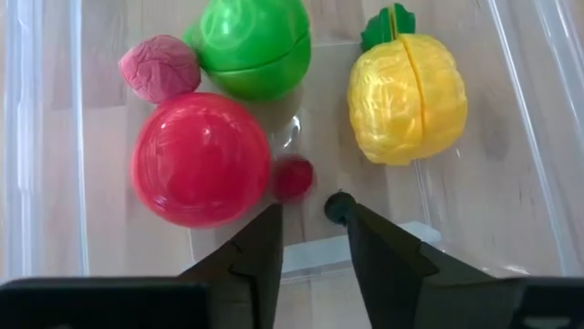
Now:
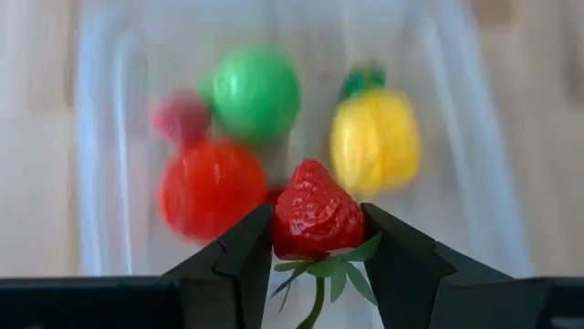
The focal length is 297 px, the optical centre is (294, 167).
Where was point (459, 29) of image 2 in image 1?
out of view
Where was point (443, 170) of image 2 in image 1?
[486, 141]
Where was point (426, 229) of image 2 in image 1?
[467, 213]
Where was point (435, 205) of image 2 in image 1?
[477, 183]
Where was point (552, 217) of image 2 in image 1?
out of view
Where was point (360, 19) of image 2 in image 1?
out of view
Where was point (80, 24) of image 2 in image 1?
out of view
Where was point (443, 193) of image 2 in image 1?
[487, 169]
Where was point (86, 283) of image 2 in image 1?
on the gripper
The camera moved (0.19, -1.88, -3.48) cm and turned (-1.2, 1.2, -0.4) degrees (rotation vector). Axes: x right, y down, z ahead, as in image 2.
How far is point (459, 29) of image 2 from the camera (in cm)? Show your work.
In image 1: out of view, so can't triangulate
Estimated depth ≈ 22.0 cm
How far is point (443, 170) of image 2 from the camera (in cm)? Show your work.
In image 1: (486, 141)
Lens distortion: small
Without the rotation = (486, 141) rotated by (1.2, -1.2, 0.4) degrees = (478, 136)
Shift in x = 478 - 443 = 35 px
Pixels from centre = 478 - 294 = 184 px
Depth = (focal length · move right - pixels from centre · move ahead) / shift = (297 · 0.19 - 184 · (-3.48)) / 35 = (56.43 - (-640.32)) / 35 = 696.75 / 35 = 19.9 cm
